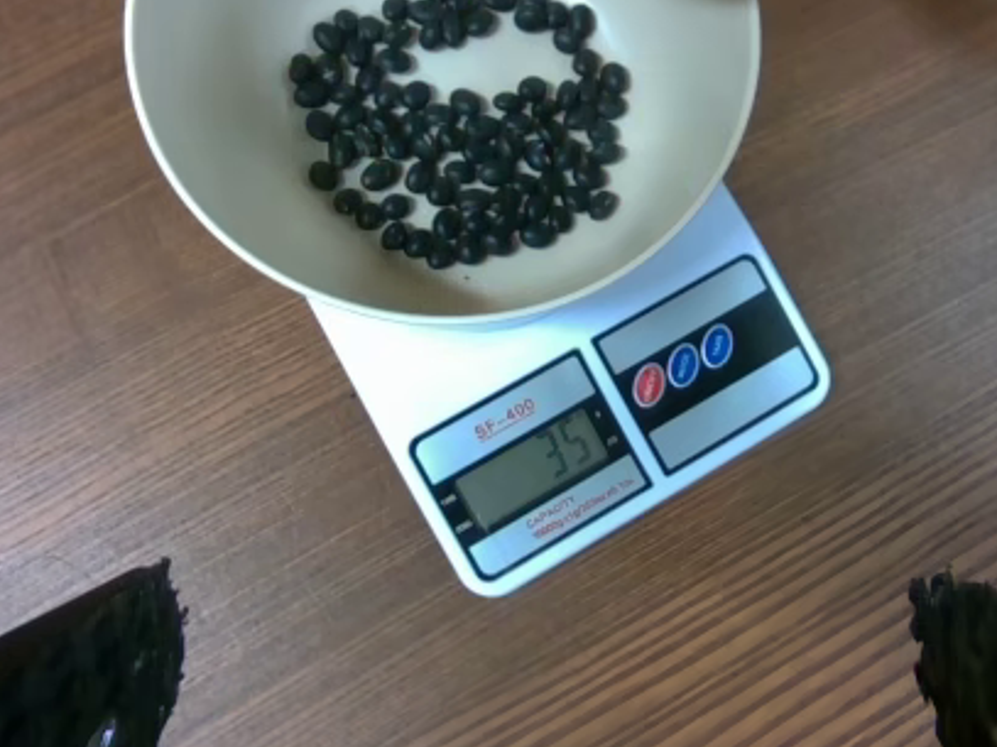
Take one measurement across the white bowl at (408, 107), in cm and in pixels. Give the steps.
Physical size ≈ 15.9 cm
Edge pixels: (138, 107), (750, 107)
Size in the image = 750 - 138 = 612 px
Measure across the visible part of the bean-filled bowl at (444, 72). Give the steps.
Physical size ≈ 15.9 cm
Edge pixels: (138, 107), (750, 107)
Size in the image = 750 - 138 = 612 px
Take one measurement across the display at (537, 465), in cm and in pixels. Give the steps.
Physical size ≈ 5.1 cm
Edge pixels: (469, 505), (596, 432)
Size in the image = sqrt((596 - 469)^2 + (505 - 432)^2) = 146 px
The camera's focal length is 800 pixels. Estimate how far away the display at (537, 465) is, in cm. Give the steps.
Distance from the camera = focal length * physical size / size in the image = 800 * 5.1 / 146 = 27.9 cm
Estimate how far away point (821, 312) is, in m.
0.314
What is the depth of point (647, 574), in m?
0.293
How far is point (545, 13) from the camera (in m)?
0.277
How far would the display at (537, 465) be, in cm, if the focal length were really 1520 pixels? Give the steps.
Distance from the camera = focal length * physical size / size in the image = 1520 * 5.1 / 146 = 53.1 cm
